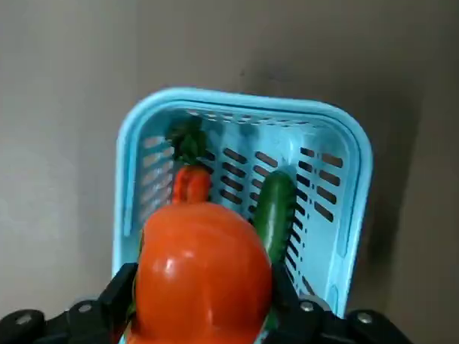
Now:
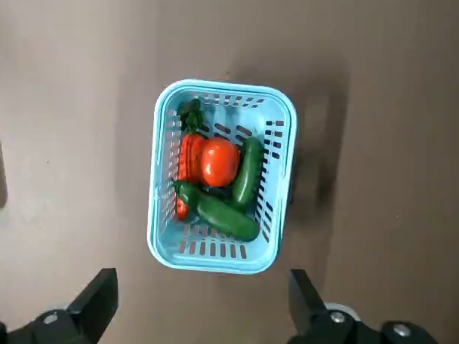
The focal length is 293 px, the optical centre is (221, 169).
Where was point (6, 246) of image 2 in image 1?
out of view
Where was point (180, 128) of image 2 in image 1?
[172, 157]
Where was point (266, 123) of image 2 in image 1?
[302, 150]
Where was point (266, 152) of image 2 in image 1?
[302, 197]
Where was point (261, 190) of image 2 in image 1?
[292, 251]
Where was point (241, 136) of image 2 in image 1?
[262, 167]
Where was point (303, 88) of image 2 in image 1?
[356, 97]
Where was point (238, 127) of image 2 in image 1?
[257, 153]
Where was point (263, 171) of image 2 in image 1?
[297, 224]
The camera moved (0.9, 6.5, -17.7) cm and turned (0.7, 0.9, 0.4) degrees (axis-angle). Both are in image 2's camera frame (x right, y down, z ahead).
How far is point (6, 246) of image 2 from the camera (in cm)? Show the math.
In image 1: out of view, so can't triangulate
Depth by eye ≈ 58.5 cm
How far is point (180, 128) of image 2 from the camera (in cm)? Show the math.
In image 1: (172, 157)
Lens distortion: small
With the camera's turn undone = (172, 157) rotated by (-0.7, -0.9, -0.4) degrees = (167, 161)
Disparity in y = 161 - 128 = 33 px
Pixels from centre = 161 - 169 = -8 px
Depth = (focal length × move down - pixels from centre × move ahead) / disparity = (293 × 6.5 - (-8) × (-17.7)) / 33 = (1904.5 - 141.6) / 33 = 1762.9 / 33 = 53.4 cm
